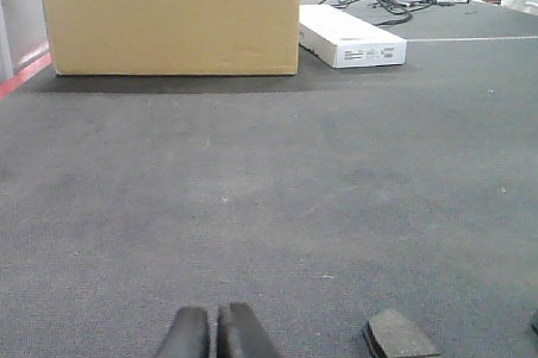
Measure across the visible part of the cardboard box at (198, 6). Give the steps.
Physical size ≈ 44.3 cm
Edges: (44, 6), (298, 6)
Size in pixels = 298 - 44 = 254 px
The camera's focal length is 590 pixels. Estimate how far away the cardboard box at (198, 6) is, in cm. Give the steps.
Distance = focal length · physical size / size in pixels = 590 · 44.3 / 254 = 102.9 cm
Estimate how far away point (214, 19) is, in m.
1.033
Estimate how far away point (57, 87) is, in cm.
103.6
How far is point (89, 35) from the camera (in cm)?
105.8
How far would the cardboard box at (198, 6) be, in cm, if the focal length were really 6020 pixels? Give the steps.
Distance = focal length · physical size / size in pixels = 6020 · 44.3 / 254 = 1049.9 cm
